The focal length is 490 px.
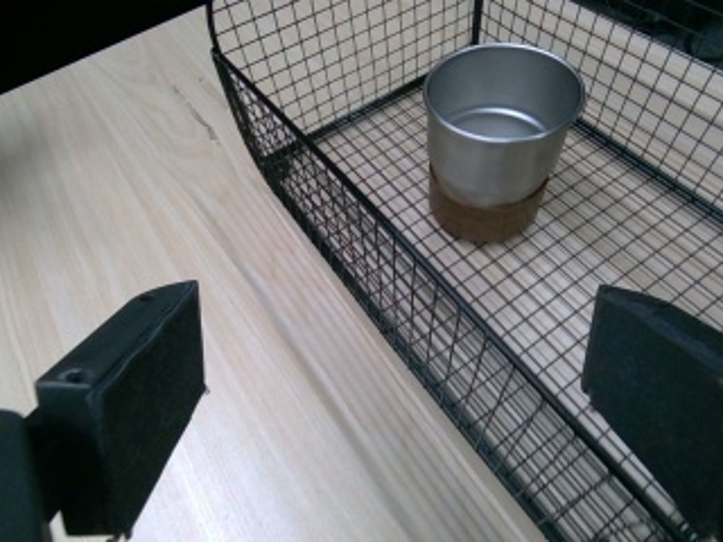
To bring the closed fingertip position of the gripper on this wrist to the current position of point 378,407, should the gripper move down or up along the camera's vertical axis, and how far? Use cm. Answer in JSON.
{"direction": "down", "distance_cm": 6.6}

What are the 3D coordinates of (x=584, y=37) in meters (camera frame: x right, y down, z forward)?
(0.186, -0.196, 0.415)

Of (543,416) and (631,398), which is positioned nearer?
(631,398)

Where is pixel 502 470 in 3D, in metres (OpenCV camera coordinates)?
(0.067, 0.095, 0.236)

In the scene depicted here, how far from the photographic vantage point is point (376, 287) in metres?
0.294

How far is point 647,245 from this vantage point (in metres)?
0.298

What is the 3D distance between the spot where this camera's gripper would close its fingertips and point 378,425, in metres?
0.160

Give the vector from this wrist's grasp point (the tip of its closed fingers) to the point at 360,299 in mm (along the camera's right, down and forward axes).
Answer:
(-6, 10, 178)

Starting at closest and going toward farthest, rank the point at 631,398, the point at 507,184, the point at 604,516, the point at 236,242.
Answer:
the point at 631,398, the point at 604,516, the point at 507,184, the point at 236,242

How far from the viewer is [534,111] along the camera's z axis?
28.7 centimetres

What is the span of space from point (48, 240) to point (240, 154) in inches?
6.01

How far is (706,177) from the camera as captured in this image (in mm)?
321

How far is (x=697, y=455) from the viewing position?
0.071 meters

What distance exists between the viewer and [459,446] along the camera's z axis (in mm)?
246

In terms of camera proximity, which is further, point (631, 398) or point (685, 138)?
point (685, 138)

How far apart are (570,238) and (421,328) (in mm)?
110

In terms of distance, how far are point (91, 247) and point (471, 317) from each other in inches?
11.28

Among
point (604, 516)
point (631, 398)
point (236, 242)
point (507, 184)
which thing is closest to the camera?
point (631, 398)

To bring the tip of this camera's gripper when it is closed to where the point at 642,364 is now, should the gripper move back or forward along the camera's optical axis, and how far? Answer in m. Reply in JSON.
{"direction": "back", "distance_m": 0.030}

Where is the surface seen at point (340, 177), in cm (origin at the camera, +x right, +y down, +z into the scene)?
(-0.9, -4.0, 21.1)

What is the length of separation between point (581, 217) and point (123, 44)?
0.458 m

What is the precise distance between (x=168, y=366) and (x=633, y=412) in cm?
7.8

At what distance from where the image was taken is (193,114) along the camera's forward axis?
1.347 feet

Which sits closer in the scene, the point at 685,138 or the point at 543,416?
the point at 543,416

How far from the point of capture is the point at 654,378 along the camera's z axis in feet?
0.261

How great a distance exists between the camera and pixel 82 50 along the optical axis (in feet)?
1.837

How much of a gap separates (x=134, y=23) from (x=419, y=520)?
24.85 inches
